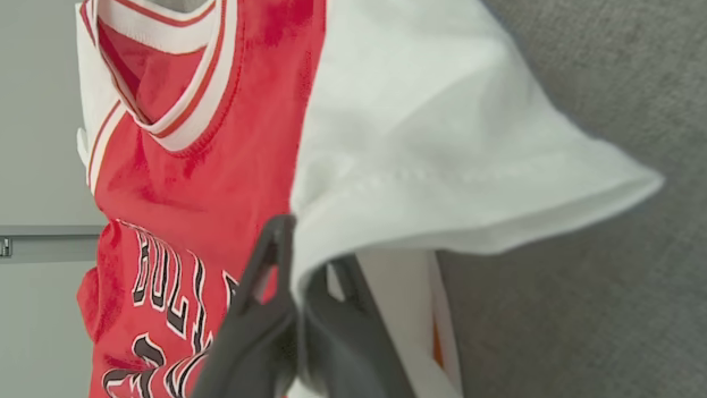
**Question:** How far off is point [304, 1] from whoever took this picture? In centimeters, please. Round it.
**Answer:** about 17 centimeters

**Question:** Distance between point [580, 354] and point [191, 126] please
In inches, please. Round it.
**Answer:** about 6 inches

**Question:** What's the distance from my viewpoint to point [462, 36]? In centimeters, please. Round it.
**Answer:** about 11 centimeters

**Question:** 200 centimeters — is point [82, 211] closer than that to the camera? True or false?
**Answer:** true

